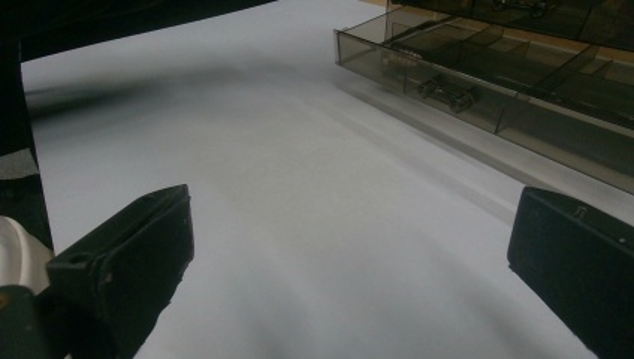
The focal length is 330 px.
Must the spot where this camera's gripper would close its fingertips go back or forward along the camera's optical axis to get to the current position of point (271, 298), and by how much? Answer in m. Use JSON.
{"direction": "forward", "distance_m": 0.048}

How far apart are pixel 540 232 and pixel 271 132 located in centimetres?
22.4

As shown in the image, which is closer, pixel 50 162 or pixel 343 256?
pixel 343 256

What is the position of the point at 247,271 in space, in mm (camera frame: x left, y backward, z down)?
(37, -173, 49)

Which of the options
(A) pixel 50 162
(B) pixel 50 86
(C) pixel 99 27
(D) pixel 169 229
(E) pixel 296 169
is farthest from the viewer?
(C) pixel 99 27

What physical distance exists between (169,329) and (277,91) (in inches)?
9.25

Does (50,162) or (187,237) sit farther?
(50,162)

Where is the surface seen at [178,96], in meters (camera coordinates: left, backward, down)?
(0.141, -0.332, -0.085)

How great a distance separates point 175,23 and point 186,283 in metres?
0.510

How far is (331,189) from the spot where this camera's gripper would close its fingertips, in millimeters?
103

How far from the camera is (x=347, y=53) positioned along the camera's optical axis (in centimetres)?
26.7

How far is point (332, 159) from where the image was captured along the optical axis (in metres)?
0.239

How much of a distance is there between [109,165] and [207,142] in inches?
3.00

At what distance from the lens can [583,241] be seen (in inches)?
2.43

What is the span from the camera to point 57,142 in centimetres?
28.5

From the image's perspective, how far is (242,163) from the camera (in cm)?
24.2

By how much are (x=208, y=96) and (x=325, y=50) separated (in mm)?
156

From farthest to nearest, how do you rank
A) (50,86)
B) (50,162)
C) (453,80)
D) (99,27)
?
(99,27), (50,86), (50,162), (453,80)

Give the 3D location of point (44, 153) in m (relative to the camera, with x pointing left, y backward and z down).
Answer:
(0.230, -0.273, -0.022)

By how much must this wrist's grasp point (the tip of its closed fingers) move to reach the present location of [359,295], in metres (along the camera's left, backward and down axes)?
(-0.012, -0.046, 0.050)

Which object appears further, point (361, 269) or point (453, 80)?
point (453, 80)

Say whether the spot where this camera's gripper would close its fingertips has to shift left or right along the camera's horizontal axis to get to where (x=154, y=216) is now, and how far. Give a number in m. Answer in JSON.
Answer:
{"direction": "left", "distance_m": 0.046}

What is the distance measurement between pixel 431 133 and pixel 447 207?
0.077m

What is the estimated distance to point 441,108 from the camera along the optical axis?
212mm

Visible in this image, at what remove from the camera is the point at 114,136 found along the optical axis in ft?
0.933

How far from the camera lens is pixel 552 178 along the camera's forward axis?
0.680 feet

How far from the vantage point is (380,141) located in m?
0.251
